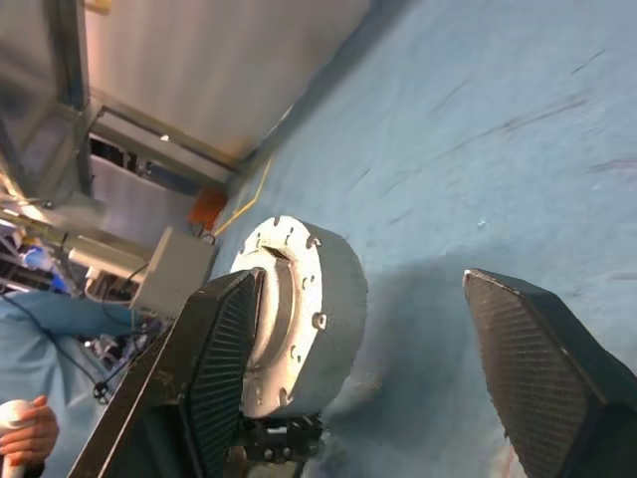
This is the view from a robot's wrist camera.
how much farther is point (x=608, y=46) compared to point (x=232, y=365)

0.090 metres

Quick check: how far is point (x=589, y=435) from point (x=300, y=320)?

0.107 metres

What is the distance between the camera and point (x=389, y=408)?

0.195 metres

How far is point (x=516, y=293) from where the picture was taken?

0.081 metres

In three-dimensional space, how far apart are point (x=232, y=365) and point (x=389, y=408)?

0.139 metres

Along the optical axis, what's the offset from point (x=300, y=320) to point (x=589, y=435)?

-0.095 metres

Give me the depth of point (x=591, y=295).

0.134 metres

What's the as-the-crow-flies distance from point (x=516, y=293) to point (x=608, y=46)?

0.158 metres

